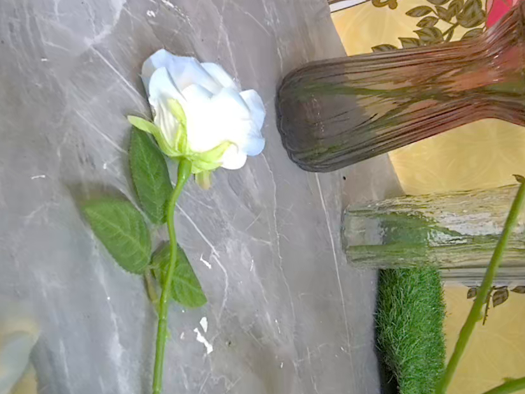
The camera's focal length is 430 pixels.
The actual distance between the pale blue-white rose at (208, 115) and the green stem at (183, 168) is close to 4.1 cm.
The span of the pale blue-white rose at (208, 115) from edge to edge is 7.2 cm.
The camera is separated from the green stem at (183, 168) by 26.9 cm.
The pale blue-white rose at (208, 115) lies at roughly 24.3 cm from the camera.
